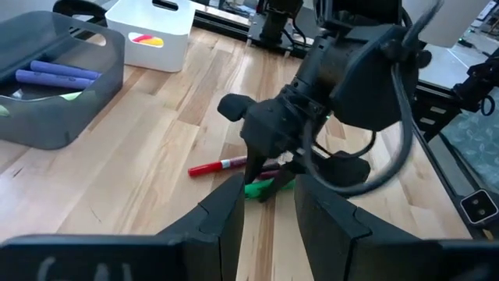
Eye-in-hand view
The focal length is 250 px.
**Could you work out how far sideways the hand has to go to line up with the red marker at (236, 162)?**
The left/right gap between the gripper fingers and the red marker at (236, 162) measures 3.2 centimeters to the left.

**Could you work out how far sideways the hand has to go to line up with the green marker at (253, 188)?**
The left/right gap between the gripper fingers and the green marker at (253, 188) measures 0.7 centimeters to the left.

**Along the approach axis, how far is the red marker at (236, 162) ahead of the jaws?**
Looking down the gripper's axis, the fingertips are behind the red marker at (236, 162) by 23.4 centimeters.

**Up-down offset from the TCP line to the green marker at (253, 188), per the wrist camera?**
Viewed through the wrist-mounted camera, the green marker at (253, 188) is displaced vertically from the gripper's boresight by 11.3 centimeters down.

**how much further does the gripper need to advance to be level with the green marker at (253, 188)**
Moving straight along its axis, the tool tip reaches the level of the green marker at (253, 188) after 19.2 centimeters.

